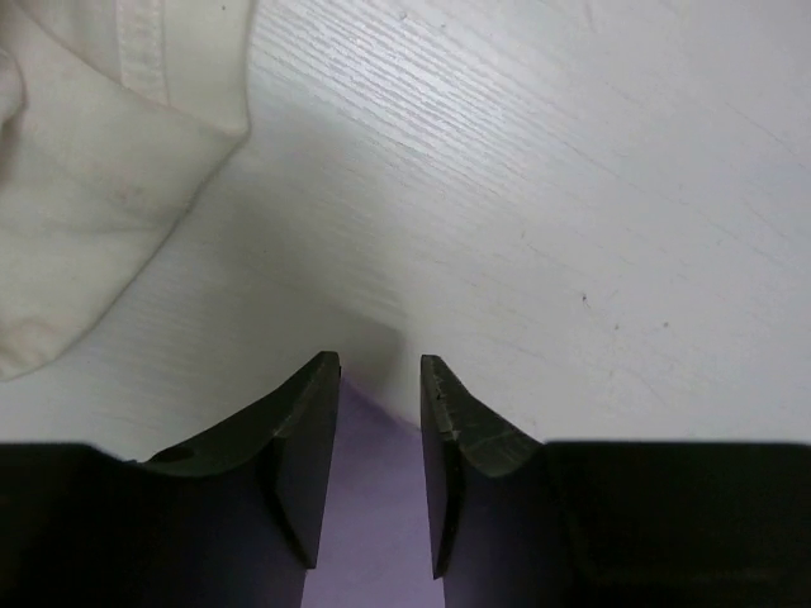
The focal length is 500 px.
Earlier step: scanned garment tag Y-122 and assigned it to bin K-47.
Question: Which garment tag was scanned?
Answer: Y-122

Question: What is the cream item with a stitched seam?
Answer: A piece of fabric, possibly clothing

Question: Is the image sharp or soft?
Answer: Somewhat soft and grainy

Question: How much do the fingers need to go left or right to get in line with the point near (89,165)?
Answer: I'd say 7.3 centimetres left.

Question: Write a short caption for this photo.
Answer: A robot gripper hovers over a pale surface with cream and purple fabric nearby.

